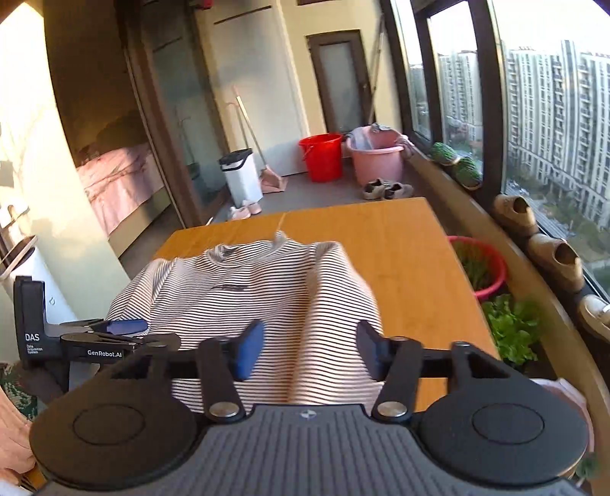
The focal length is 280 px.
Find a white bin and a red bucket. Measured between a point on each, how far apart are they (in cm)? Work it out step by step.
White bin: pixel (238, 166), depth ≈ 179.9 cm
Red bucket: pixel (323, 148), depth ≈ 195.8 cm
Gap in the image plane ≈ 60.3 cm
Depth gap = 195.8 - 179.9 = 15.9 cm
Distance = √(gap in the image plane² + depth gap²) = √(60.3² + 15.9²) = 62.4 cm
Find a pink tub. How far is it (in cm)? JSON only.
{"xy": [382, 162], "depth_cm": 171.3}
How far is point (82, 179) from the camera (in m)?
1.228
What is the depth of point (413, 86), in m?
1.748
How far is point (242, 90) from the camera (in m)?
1.963
